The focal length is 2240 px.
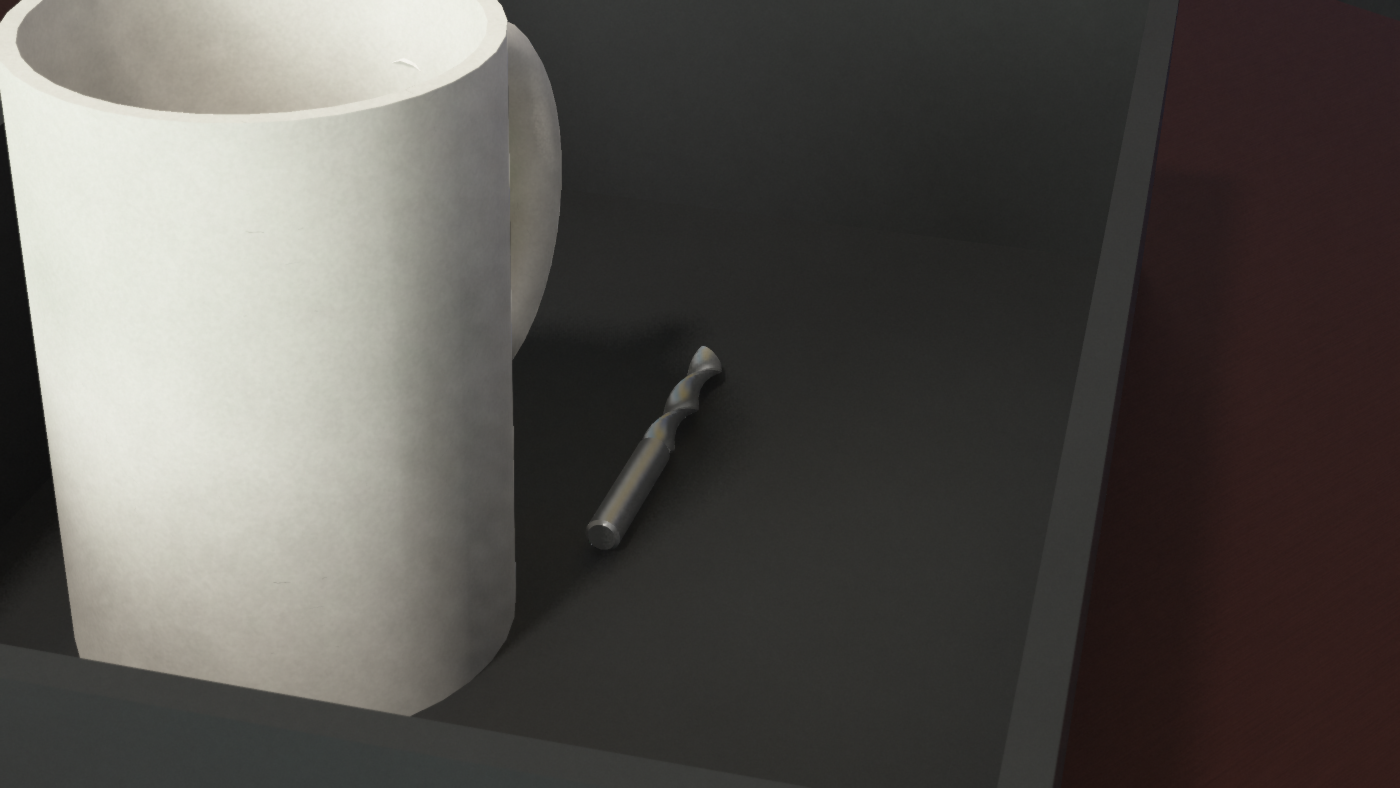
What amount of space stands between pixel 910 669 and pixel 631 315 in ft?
0.442

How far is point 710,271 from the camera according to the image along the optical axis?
505 mm

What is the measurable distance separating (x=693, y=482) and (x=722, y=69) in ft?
0.419

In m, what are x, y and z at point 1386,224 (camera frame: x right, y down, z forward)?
(0.167, -0.041, 0.545)

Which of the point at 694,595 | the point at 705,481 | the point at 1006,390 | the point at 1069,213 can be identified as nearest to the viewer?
the point at 694,595

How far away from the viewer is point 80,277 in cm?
32.3

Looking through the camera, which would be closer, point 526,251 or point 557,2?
point 526,251

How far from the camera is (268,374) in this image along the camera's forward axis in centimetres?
32.4

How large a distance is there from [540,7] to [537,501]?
0.487ft

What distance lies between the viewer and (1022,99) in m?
0.503

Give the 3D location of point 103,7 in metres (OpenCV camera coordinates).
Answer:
(-0.095, -0.062, 0.356)

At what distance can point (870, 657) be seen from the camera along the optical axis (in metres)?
0.381

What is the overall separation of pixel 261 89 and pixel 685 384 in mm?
112

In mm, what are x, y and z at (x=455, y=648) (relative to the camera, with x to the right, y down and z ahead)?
(-40, 42, 365)

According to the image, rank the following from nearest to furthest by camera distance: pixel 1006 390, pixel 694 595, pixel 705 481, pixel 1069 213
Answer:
1. pixel 694 595
2. pixel 705 481
3. pixel 1006 390
4. pixel 1069 213

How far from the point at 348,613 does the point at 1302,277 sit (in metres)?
0.266

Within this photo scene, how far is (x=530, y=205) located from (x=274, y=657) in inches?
4.07

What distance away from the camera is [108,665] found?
25.5cm

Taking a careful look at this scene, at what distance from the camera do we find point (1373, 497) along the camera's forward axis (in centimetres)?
43.6

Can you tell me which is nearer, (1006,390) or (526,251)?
(526,251)

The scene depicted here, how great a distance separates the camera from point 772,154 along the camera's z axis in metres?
0.524

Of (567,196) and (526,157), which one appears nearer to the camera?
(526,157)

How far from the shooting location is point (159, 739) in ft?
0.825
